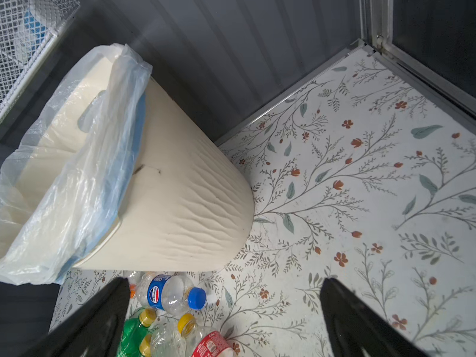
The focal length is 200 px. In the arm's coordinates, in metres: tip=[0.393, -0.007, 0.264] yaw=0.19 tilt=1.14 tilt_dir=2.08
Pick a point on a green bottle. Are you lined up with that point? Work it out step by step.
Green bottle: at (135, 330)
Where the gripper would land if lowered straight down: (327, 303)
Gap right in the image ~ -0.374 m
Gap up in the image ~ -0.036 m
Image right, in the arm's axes = (cos(yaw), sin(yaw)) = (cos(0.19), sin(0.19)) = (0.982, 0.189)
Image up, in the arm's axes = (-sin(yaw), cos(yaw)) = (-0.189, 0.982)
Move = gap right * image right + gap up * image up = -0.374 * (0.982, 0.189) + (-0.036) * (-0.189, 0.982) = (-0.360, -0.106) m
Target = tip + move = (0.393, -0.007) + (-0.360, -0.106) = (0.033, -0.113) m
Length of the move = sqrt((-0.360)**2 + (-0.106)**2) = 0.375 m
Lined up (within 0.02 m)? 0.375 >= 0.02, so no
